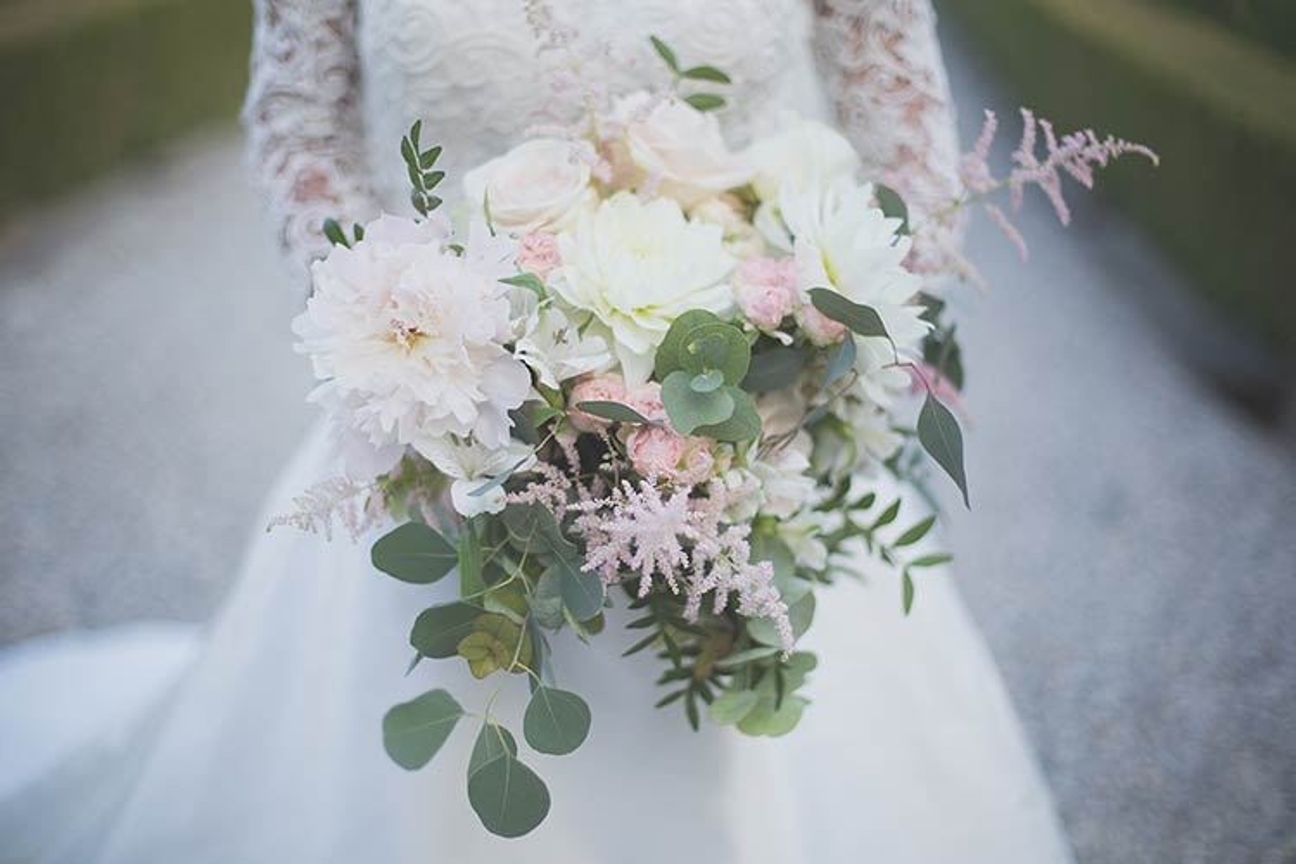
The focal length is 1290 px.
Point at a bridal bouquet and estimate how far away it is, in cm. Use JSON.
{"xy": [638, 406], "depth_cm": 64.2}
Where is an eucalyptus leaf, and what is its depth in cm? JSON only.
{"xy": [942, 441], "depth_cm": 65.8}
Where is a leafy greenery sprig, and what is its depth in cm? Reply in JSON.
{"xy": [692, 76], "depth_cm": 73.9}
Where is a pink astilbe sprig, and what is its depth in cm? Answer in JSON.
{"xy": [679, 550], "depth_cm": 60.6}
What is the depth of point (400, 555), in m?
0.661
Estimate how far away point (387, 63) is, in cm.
83.9
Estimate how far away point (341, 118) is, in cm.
89.8
